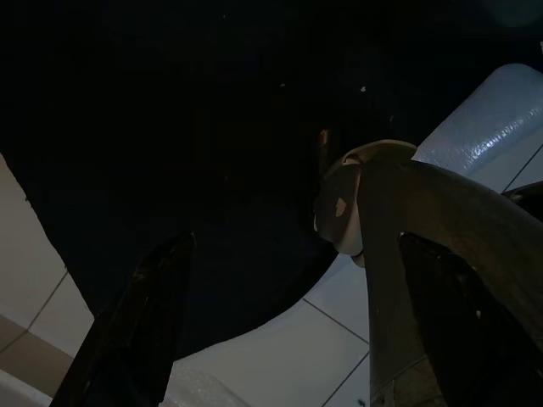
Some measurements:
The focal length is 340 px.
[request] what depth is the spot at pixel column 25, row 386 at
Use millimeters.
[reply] 536 mm
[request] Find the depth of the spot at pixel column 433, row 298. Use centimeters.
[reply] 8.9 cm
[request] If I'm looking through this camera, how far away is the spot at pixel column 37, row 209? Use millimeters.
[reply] 559 mm
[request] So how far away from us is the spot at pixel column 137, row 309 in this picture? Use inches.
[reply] 2.8 in
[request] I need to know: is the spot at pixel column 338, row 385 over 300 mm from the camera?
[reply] yes
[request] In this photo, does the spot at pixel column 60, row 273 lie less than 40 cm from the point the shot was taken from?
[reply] no
